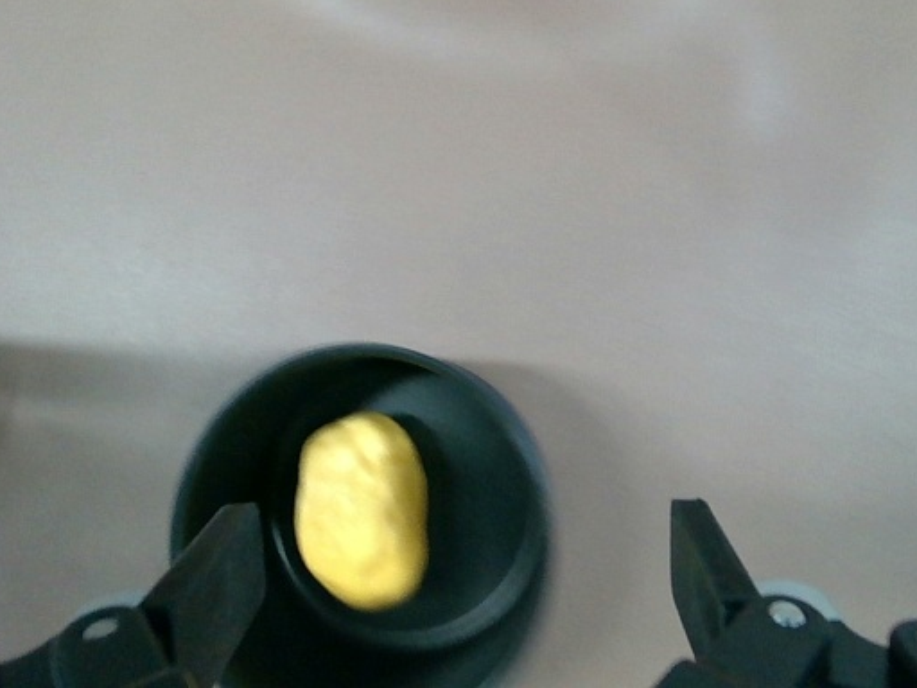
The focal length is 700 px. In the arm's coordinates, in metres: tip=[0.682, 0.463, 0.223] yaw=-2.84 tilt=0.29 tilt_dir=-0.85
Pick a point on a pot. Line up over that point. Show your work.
Pot: pixel (490, 546)
Going straight down, the gripper lands at: (539, 428)
Offset right in the picture: about -0.027 m
Offset up in the picture: about -0.060 m
Picture right, in the arm's axes = (cos(yaw), sin(yaw)) = (cos(-2.84), sin(-2.84)) = (-0.955, -0.297)
Picture up, in the arm's axes = (-sin(yaw), cos(yaw)) = (0.297, -0.955)
Move = offset right * picture right + offset up * picture up = -0.027 * (-0.955, -0.297) + (-0.060) * (0.297, -0.955) = (0.008, 0.065) m
Goal = tip + move = (0.682, 0.463) + (0.008, 0.065) = (0.690, 0.528) m
Length of the move = sqrt(0.008^2 + 0.065^2) = 0.065 m
Lined up to begin with (within 0.02 m)? 0.065 >= 0.02, so no
